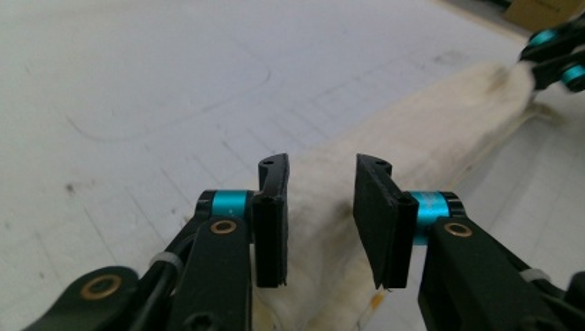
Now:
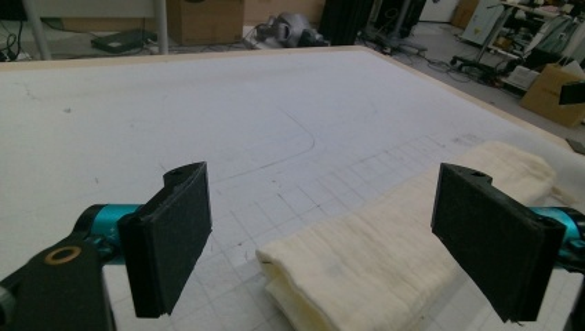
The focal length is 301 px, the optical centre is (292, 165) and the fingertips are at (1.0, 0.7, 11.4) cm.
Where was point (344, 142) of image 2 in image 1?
[306, 71]
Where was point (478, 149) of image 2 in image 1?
[461, 69]
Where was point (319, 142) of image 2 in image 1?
[276, 74]
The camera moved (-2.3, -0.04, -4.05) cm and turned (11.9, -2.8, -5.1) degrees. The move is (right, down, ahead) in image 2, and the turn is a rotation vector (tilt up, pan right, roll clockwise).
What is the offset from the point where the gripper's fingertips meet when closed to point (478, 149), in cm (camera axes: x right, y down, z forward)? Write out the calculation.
Same point in image 1: (461, 69)
Lens distortion: small
With the camera's turn undone = (461, 69) rotated by (-11.9, 2.8, 5.1) degrees = (479, 148)
Parallax in x = 479 - 478 = 1 px, too small to triangulate
Depth by eye ≈ 30.4 cm
Right of the camera = (x - centre x) · depth / focal length = (478 - 292) · 30.4 / 301 = 18.8 cm
Down from the camera = (y - centre y) · depth / focal length = (149 - 165) · 30.4 / 301 = -1.6 cm
From the fingertips = (right, down, depth) - fingertips = (18.8, -1.6, 30.4) - (1.0, 0.7, 11.4) = (17.8, -2.3, 19.0) cm
Would closing now pinch that exact spot? no
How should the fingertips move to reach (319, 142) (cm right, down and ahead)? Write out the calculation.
Same point in image 1: (276, 74)
Lens distortion: small
With the camera's turn undone = (276, 74) rotated by (-11.9, 2.8, 5.1) degrees = (296, 139)
Parallax in x = 296 - 319 = -23 px
Pixels from centre = 296 - 292 = 4 px
Depth = (focal length · move right - pixels from centre · move ahead) / parallax = (301 · (-2.3) - 4 · (-4.05)) / (-23) = (-692.3 - (-16.2)) / (-23) = -676.1 / (-23) = 29.4 cm
Right of the camera = (x - centre x) · depth / focal length = (319 - 292) · 29.4 / 301 = 2.6 cm
Down from the camera = (y - centre y) · depth / focal length = (142 - 165) · 29.4 / 301 = -2.2 cm
From the fingertips = (right, down, depth) - fingertips = (2.6, -2.2, 29.4) - (1.0, 0.7, 11.4) = (1.6, -2.9, 18.0) cm
Would closing now pinch that exact spot? no
